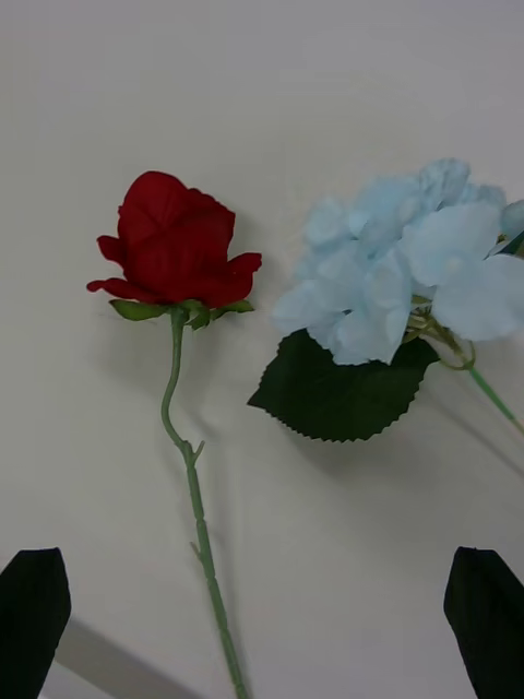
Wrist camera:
Query: Is the spot at pixel x=479, y=409 more in the foreground than the spot at pixel x=359, y=216? Return a boolean.
Result: false
Query: Where in the image do you see the rose, and how far from the camera (in centimeters)? Don't guess: give "n/a" if it isn't shown.
Result: x=175, y=243, 22.4 cm
